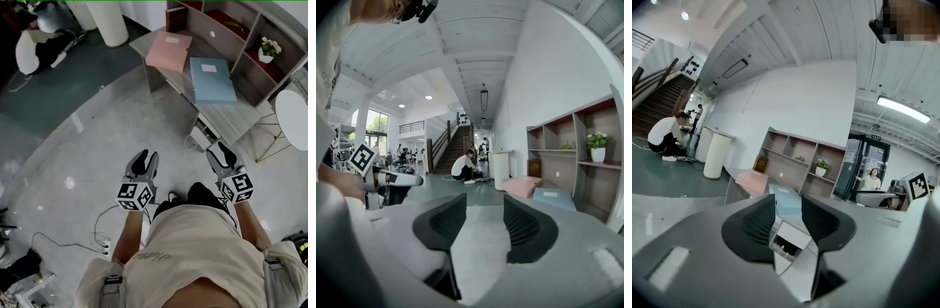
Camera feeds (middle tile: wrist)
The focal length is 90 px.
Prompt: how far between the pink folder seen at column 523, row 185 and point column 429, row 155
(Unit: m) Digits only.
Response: 3.19

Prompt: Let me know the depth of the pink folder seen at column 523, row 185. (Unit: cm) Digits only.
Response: 62

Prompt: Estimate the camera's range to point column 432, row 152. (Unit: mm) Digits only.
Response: 3335

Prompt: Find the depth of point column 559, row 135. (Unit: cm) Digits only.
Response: 52

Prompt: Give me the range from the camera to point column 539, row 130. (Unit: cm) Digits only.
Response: 77

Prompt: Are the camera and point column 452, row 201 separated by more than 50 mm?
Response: Yes

